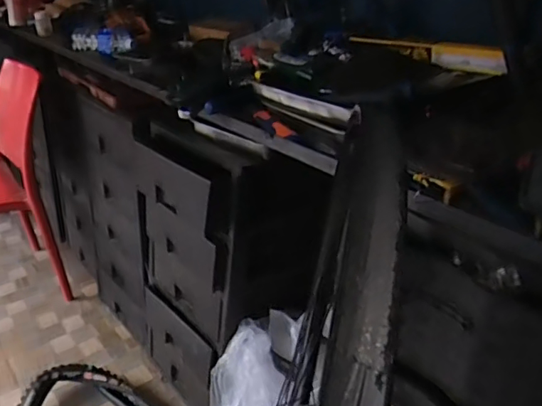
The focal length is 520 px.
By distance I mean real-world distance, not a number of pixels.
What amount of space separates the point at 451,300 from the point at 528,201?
15.0cm

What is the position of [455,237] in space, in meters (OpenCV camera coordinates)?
(0.225, 0.041, 0.687)

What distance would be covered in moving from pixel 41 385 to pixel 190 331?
0.454m

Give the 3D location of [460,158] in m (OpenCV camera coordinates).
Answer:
(0.246, -0.061, 0.724)

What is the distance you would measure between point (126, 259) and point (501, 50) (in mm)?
1118

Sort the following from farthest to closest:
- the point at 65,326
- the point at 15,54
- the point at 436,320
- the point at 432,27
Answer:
the point at 15,54 > the point at 65,326 > the point at 432,27 > the point at 436,320

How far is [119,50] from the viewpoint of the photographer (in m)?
1.372

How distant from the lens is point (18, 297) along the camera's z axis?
178.2 cm

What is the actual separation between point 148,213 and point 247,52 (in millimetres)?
547

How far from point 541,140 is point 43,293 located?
1632 mm

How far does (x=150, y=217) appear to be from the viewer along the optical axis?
51.84 inches

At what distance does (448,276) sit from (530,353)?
114mm

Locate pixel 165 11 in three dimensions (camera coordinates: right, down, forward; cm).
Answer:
(-35.9, -64.9, 168.8)

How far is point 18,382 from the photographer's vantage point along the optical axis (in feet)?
4.802

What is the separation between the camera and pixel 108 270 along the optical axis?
65.40 inches

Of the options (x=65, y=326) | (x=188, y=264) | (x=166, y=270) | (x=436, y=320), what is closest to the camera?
(x=436, y=320)

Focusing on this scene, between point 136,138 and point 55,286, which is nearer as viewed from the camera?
point 136,138

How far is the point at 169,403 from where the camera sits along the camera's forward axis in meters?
1.461

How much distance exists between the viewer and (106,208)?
155.6cm

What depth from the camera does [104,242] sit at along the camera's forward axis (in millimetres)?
1642

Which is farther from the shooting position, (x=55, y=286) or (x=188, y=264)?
(x=55, y=286)

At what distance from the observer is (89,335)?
1657 millimetres

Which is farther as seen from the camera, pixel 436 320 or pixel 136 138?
pixel 136 138
